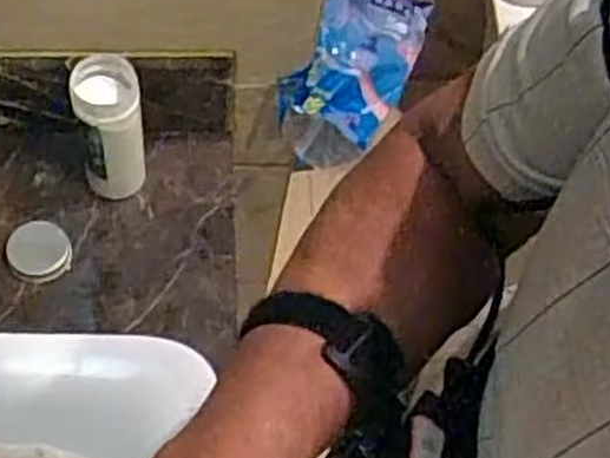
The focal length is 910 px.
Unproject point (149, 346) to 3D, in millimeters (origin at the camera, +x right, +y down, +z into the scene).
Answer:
(-121, 91, 697)

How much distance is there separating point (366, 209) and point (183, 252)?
449mm

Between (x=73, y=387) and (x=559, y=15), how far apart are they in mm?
472

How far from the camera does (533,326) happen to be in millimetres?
337

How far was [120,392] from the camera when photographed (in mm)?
697

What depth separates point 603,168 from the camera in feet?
1.044

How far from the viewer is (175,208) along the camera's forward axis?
34.62 inches

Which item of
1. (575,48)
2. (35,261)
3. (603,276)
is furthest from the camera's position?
(35,261)

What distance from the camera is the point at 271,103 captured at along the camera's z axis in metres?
0.902

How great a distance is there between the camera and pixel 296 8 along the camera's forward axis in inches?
31.67

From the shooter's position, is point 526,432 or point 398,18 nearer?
point 526,432

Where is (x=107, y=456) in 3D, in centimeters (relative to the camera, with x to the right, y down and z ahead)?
(-15.3, 17.7, 69.4)

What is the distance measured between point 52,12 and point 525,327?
0.572m

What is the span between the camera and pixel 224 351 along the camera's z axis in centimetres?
81.0

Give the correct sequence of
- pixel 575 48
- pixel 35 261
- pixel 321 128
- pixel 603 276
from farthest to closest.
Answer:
pixel 321 128, pixel 35 261, pixel 575 48, pixel 603 276

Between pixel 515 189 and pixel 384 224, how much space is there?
6.1 cm

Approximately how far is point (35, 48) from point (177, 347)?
0.314 metres

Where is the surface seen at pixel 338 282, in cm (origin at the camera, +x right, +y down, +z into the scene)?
(1.5, 2.4, 41.3)

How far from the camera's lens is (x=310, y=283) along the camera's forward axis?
1.361 feet

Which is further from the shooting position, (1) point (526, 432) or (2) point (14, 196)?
(2) point (14, 196)

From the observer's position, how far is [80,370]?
698mm

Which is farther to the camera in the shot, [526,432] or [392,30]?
[392,30]

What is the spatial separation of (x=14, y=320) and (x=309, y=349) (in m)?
0.499
